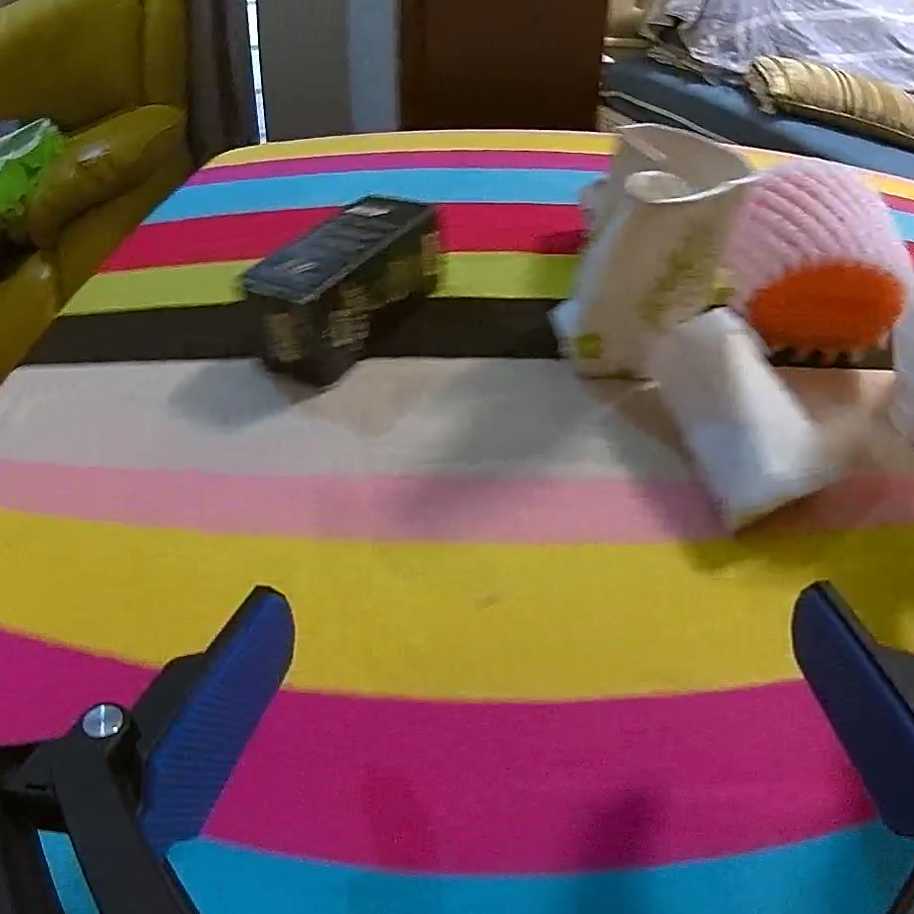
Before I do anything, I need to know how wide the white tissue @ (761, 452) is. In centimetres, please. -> I'd put it at 3.7 cm.
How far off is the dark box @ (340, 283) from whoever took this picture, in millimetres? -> Close to 209 mm.
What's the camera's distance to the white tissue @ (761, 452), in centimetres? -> Looks like 17.0 cm.
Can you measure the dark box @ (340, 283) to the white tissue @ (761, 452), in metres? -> ~0.155 m
